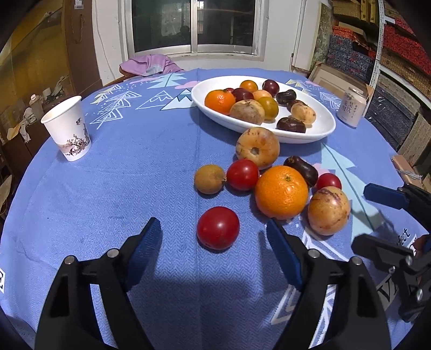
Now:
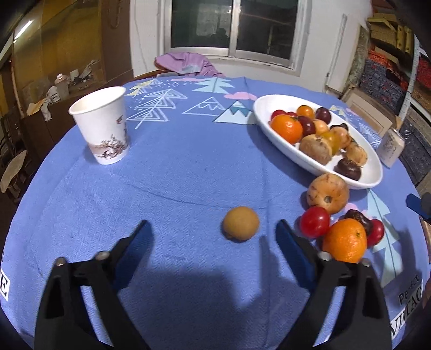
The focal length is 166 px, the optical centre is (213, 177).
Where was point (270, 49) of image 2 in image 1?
[233, 39]
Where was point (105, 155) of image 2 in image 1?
[71, 152]
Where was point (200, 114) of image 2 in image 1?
[151, 106]
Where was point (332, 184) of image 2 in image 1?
[254, 135]
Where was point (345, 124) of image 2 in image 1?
[292, 90]
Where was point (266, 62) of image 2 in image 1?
[229, 52]
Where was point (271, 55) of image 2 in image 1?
[233, 44]
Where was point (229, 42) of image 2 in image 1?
[191, 38]
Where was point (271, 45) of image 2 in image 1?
[234, 35]
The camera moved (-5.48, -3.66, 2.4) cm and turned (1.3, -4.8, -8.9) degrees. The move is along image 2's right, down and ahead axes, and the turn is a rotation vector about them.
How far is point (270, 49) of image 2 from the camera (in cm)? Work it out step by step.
In image 1: (233, 39)
Lens distortion: too large to triangulate
Estimated depth ≈ 103.1 cm
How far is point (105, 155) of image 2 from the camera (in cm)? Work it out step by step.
In image 1: (71, 152)
Lens distortion: too large to triangulate
Estimated depth ≈ 17.3 cm
